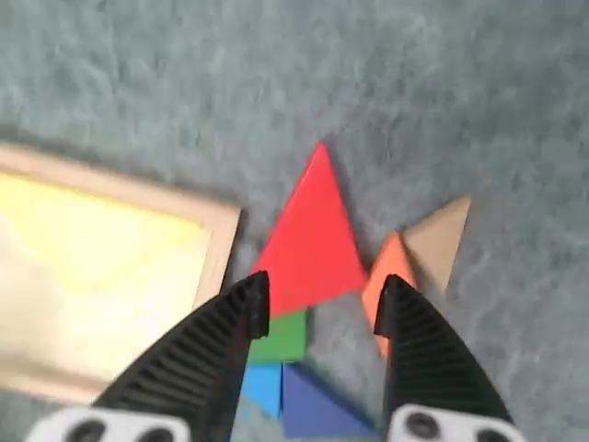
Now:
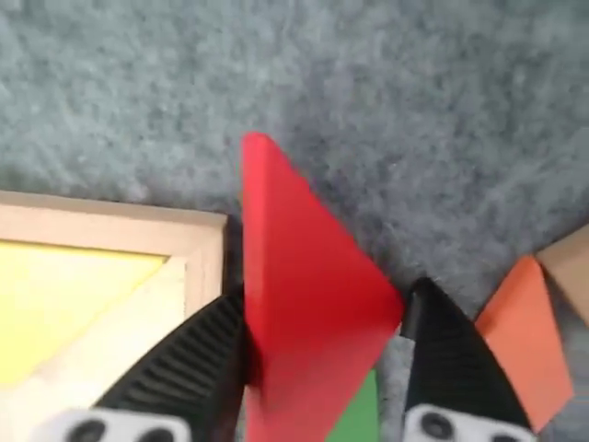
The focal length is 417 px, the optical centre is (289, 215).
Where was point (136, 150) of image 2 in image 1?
[170, 156]
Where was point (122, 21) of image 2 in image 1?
[172, 85]
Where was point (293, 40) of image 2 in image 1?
[264, 102]
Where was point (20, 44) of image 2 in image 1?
[111, 92]
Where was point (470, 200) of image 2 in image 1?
[362, 198]
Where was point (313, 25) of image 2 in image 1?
[275, 95]
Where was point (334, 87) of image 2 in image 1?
[286, 128]
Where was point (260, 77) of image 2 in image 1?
[245, 120]
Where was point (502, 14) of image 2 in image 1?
[375, 97]
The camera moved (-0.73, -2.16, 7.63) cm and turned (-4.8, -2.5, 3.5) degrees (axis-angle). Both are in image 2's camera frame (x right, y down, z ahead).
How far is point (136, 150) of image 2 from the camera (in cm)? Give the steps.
In image 1: (170, 156)
Lens distortion: small
With the camera's turn undone = (170, 156) rotated by (4.8, 2.5, -3.5) degrees = (183, 128)
Disparity in x = 183 - 136 = 47 px
Pixels from centre = 183 - 289 = -106 px
Depth = (focal length × move right - pixels from centre × move ahead) / disparity = (417 × (-0.73) - (-106) × 7.63) / 47 = (-304.41 - (-808.78)) / 47 = 504.37 / 47 = 10.7 cm
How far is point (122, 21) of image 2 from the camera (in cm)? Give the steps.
In image 1: (172, 85)
Lens distortion: small
With the camera's turn undone = (172, 85) rotated by (4.8, 2.5, -3.5) degrees = (179, 54)
Disparity in x = 179 - 122 = 57 px
Pixels from centre = 179 - 289 = -110 px
Depth = (focal length × move right - pixels from centre × move ahead) / disparity = (417 × (-0.73) - (-110) × 7.63) / 57 = (-304.41 - (-839.3)) / 57 = 534.89 / 57 = 9.4 cm
